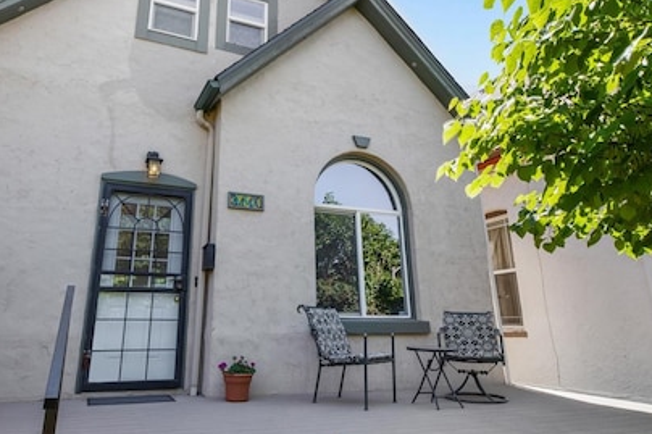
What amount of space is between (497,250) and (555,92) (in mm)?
6659

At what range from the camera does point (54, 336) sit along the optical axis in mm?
4661

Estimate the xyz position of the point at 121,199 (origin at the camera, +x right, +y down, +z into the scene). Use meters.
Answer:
(-2.54, -0.22, 5.26)

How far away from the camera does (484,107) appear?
2741 mm

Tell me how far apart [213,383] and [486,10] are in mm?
4478

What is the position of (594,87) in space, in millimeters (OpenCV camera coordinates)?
(1389, -689, 2458)

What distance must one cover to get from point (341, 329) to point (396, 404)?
91cm

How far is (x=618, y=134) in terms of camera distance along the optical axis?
2215 millimetres

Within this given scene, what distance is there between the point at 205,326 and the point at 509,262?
597cm

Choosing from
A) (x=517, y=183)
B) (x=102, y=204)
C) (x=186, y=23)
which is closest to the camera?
(x=102, y=204)

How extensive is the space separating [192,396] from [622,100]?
4742 millimetres

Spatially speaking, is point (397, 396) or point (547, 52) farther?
point (397, 396)

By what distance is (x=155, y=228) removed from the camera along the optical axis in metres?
5.38

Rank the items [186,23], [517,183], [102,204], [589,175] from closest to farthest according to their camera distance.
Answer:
[589,175] < [102,204] < [186,23] < [517,183]

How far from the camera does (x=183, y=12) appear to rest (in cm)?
617

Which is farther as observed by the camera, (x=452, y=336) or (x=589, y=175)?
(x=452, y=336)

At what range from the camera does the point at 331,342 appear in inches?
196

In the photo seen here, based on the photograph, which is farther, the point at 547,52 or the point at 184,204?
the point at 184,204

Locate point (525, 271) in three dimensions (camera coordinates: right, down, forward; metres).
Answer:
(3.32, 0.89, 8.11)

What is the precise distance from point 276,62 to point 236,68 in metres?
0.78

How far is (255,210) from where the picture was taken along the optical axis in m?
5.35

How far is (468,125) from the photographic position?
2637 millimetres

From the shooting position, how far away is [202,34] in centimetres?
615
